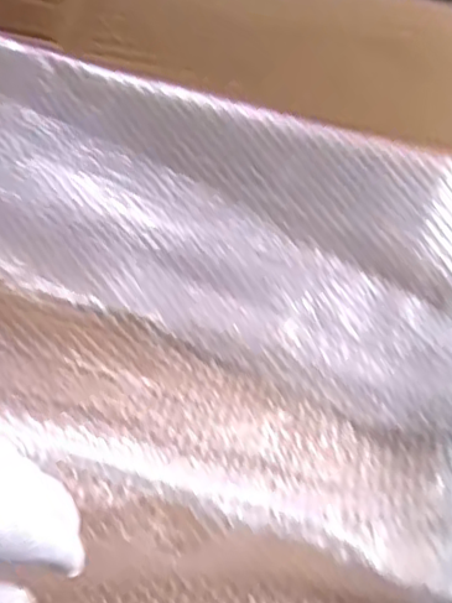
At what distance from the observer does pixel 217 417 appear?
63.5 centimetres

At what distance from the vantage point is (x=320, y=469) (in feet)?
2.034

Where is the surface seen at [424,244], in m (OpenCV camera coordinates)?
(0.186, -0.054, 0.708)

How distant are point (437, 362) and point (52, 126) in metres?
0.439

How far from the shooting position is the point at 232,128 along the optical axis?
0.729 meters

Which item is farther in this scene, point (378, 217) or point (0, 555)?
point (378, 217)

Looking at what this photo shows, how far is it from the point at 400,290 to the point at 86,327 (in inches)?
11.47

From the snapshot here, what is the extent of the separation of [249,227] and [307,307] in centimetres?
9.8

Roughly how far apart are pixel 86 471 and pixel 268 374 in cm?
18.3

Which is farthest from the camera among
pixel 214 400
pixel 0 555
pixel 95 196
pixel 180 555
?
pixel 95 196

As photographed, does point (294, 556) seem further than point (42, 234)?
No

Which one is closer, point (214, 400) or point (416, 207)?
point (214, 400)

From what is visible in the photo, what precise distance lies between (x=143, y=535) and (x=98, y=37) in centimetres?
50.4

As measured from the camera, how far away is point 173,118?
0.736 meters

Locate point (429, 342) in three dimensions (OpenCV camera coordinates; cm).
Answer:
(18.0, 3.6, 67.4)

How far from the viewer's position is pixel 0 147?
28.14 inches

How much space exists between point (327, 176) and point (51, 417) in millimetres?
343

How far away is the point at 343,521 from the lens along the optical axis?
1.877 feet

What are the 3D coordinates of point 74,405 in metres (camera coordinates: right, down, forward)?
(-0.130, 0.089, 0.625)

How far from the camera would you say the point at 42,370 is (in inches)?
25.14

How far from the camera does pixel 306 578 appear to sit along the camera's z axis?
0.581 metres

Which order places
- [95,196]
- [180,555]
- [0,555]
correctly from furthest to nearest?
[95,196] → [180,555] → [0,555]

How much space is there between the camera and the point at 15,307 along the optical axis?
0.658 meters
